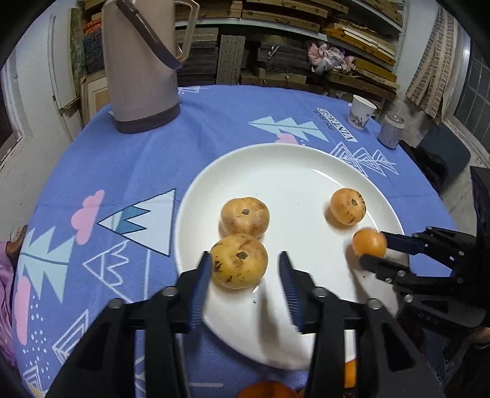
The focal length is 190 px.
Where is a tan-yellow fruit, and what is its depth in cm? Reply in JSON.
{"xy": [239, 257], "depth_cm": 13.1}
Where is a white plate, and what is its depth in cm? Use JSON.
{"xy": [295, 180], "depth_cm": 24.0}
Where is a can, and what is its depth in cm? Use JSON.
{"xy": [392, 129], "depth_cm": 34.6}
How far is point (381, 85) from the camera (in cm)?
97.4
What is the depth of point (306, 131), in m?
0.355
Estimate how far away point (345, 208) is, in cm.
18.4
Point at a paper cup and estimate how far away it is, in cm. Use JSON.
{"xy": [363, 109], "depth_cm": 37.3}
